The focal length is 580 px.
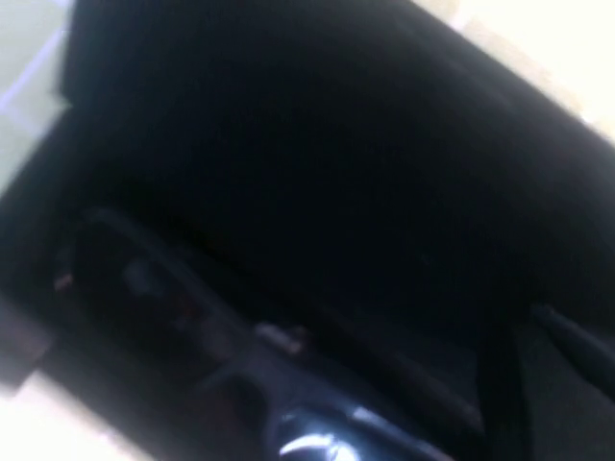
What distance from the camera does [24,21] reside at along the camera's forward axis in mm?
189
